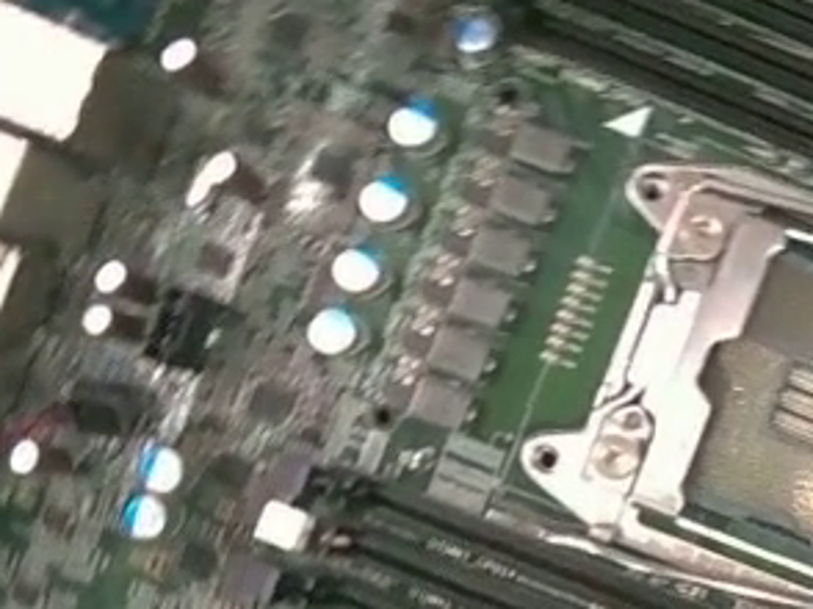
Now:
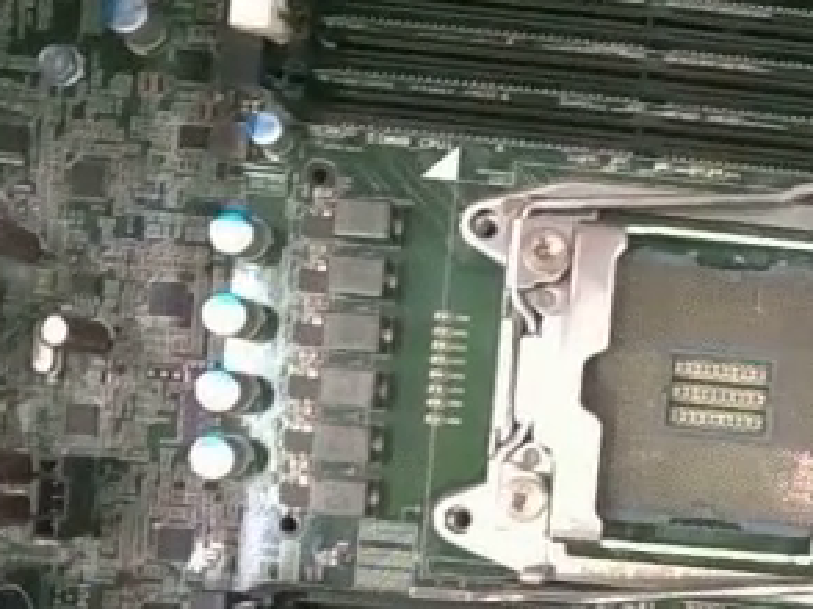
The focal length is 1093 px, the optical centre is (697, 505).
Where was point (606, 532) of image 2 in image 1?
[683, 512]
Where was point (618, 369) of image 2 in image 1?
[739, 360]
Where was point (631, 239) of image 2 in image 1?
[788, 242]
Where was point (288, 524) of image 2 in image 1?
[382, 416]
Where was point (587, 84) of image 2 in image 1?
[787, 83]
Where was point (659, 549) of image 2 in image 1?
[728, 541]
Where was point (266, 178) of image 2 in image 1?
[457, 83]
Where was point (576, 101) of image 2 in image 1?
[773, 96]
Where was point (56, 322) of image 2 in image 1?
[224, 161]
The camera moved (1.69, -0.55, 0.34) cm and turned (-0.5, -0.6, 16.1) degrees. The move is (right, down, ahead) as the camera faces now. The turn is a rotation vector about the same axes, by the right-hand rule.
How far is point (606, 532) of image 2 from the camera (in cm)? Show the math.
Match in image 1: (683, 512)
Lens distortion: small
With the camera's turn undone = (683, 512) rotated by (0.5, 0.6, -16.1) degrees = (695, 505)
Parallax in x = 695 - 606 = 89 px
Pixels from centre = 695 - 697 = -2 px
Depth = (focal length * move right - pixels from centre * move ahead) / parallax = (1093 * 1.69 - (-2) * 0.34) / 89 = (1847.17 - (-0.68)) / 89 = 1847.85 / 89 = 20.8 cm
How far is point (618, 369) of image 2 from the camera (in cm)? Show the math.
Match in image 1: (739, 360)
Lens distortion: small
With the camera's turn undone = (739, 360) rotated by (0.5, 0.6, -16.1) degrees = (707, 343)
Parallax in x = 707 - 618 = 89 px
Pixels from centre = 707 - 697 = 10 px
Depth = (focal length * move right - pixels from centre * move ahead) / parallax = (1093 * 1.69 - 10 * 0.34) / 89 = (1847.17 - 3.4) / 89 = 1843.77 / 89 = 20.7 cm
